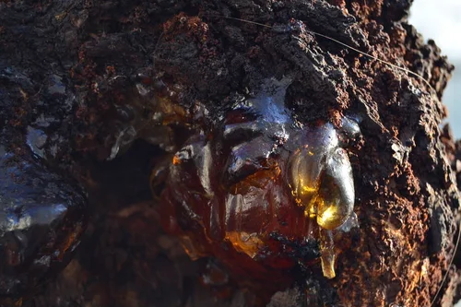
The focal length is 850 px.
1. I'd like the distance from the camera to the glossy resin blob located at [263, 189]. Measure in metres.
0.205 metres
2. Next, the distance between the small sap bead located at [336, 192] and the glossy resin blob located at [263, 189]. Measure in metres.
0.020 metres
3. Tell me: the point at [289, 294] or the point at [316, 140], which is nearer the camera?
the point at [316, 140]
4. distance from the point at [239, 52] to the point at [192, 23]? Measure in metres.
0.014 metres
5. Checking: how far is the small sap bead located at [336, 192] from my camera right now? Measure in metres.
0.196 metres
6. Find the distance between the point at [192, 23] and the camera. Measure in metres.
0.213 metres
